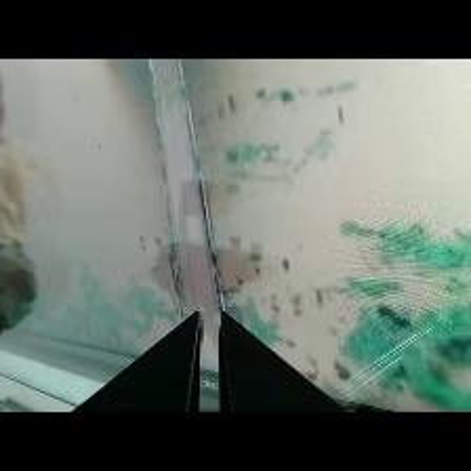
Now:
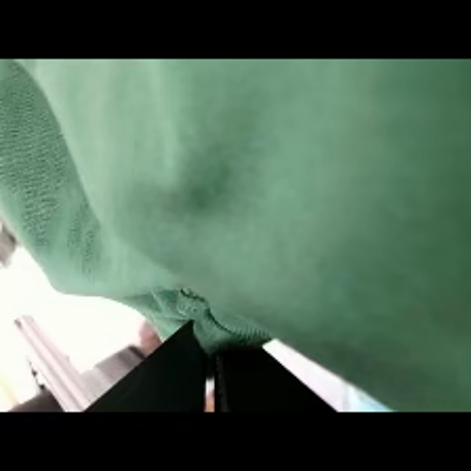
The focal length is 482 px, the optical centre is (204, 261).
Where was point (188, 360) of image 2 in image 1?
on the gripper
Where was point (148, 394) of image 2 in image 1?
on the gripper
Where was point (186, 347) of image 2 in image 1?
on the gripper
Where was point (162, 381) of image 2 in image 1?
on the gripper
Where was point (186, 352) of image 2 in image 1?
on the gripper
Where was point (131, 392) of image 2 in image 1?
on the gripper
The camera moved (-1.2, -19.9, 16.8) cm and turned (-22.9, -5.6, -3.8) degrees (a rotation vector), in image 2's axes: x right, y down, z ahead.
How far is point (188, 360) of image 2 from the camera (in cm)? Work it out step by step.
In image 1: it moves with the camera, so can't triangulate
Depth by eye ≈ 15.1 cm
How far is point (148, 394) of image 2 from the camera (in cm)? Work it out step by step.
In image 1: it moves with the camera, so can't triangulate
Depth by eye ≈ 12.9 cm
